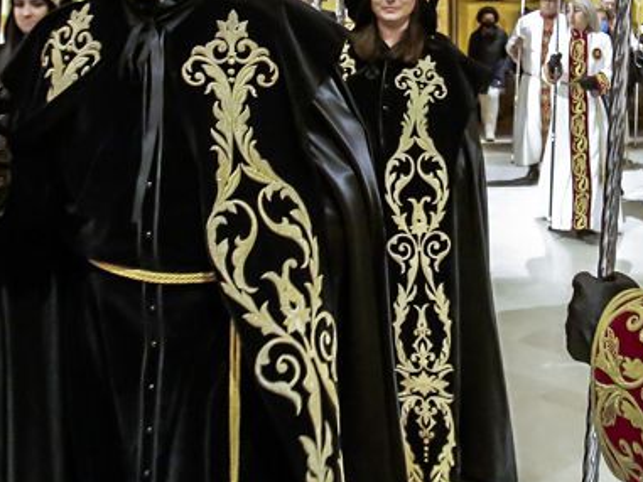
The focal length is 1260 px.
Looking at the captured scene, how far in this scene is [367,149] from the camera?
2.48m

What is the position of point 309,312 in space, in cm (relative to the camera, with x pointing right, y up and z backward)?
(-2, -14, -240)

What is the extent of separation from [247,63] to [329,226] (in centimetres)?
35

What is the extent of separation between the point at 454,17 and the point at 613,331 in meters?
12.3

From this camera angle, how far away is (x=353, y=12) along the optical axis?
14.9 feet

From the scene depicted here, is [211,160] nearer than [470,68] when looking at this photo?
Yes

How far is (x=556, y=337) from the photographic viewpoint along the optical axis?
6.84 metres

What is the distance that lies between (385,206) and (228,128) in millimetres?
2109

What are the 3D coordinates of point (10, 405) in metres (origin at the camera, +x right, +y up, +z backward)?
(-0.61, -0.33, -2.60)

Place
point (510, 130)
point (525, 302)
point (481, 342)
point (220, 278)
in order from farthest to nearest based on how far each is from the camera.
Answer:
point (510, 130)
point (525, 302)
point (481, 342)
point (220, 278)

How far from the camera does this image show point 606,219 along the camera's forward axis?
2.18 metres

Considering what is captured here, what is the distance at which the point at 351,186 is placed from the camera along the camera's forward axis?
8.12 ft

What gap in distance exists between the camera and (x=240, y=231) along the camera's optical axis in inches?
93.7

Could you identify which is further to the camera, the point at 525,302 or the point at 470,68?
the point at 525,302

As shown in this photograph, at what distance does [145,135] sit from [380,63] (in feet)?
6.91

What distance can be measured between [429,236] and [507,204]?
7.06 metres

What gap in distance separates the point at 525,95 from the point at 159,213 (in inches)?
396

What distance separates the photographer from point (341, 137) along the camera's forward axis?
247cm

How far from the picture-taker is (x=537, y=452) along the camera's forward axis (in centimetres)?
501

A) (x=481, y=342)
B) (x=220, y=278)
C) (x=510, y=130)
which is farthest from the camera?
(x=510, y=130)

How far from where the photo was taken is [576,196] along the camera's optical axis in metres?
10.0

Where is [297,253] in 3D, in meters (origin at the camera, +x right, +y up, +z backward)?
(-0.04, -0.02, -2.40)

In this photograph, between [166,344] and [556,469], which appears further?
[556,469]
